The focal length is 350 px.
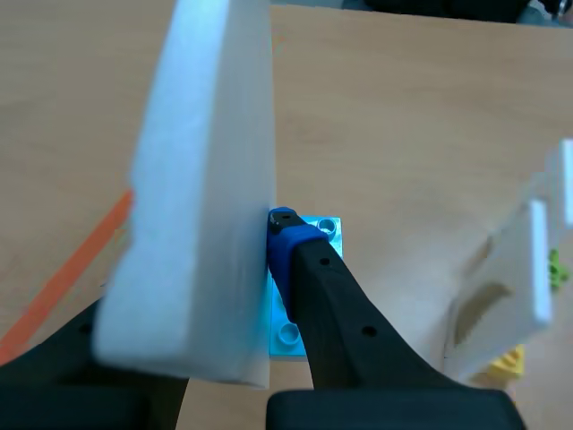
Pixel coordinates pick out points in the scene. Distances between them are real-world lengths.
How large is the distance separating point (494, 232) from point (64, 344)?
308 mm

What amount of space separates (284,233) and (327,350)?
0.141 feet

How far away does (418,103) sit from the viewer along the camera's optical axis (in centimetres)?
39.6

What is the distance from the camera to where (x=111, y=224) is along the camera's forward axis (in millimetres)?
320

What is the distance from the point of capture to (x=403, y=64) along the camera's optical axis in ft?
1.460

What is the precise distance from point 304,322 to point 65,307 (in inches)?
10.01

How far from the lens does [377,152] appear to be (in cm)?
35.4

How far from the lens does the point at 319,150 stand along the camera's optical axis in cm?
36.2

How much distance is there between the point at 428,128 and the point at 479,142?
0.052 metres

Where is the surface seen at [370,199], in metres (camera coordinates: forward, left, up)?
(0.318, -0.071, 0.013)

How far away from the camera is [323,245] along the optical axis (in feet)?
0.340

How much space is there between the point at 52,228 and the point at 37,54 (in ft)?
1.243

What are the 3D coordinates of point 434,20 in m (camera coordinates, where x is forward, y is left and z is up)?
(0.504, -0.208, 0.282)

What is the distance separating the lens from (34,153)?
38.8 centimetres

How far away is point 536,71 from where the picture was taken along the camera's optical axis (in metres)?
0.416

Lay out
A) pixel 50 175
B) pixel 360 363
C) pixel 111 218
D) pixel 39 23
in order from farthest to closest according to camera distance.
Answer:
pixel 39 23 > pixel 50 175 > pixel 111 218 > pixel 360 363

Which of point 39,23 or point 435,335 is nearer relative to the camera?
point 435,335

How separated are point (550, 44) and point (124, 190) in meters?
0.547

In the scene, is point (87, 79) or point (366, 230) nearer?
point (366, 230)

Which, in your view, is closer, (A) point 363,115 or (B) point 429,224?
(B) point 429,224

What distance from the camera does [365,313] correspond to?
7.4 cm

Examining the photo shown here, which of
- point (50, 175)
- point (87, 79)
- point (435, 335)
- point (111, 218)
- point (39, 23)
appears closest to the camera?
point (435, 335)

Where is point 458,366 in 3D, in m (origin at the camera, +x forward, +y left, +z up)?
(0.202, -0.097, -0.089)
